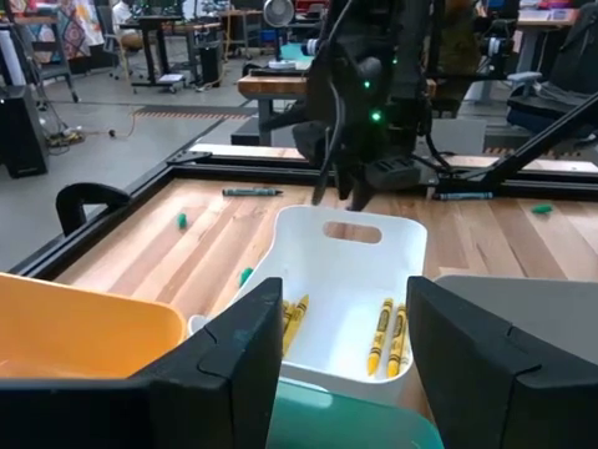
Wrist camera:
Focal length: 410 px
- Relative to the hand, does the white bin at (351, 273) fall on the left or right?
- right
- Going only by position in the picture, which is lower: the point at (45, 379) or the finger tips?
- the point at (45, 379)
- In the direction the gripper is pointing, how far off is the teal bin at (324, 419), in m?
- 0.089 m
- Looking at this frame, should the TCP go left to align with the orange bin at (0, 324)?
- yes
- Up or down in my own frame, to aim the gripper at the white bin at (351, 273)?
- down
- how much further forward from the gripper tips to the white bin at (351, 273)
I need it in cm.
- 28.0 cm
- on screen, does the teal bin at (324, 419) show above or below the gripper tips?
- below
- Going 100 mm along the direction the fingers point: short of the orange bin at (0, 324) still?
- yes
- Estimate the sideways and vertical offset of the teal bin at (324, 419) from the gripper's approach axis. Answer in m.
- 0.003 m to the left, 0.133 m down
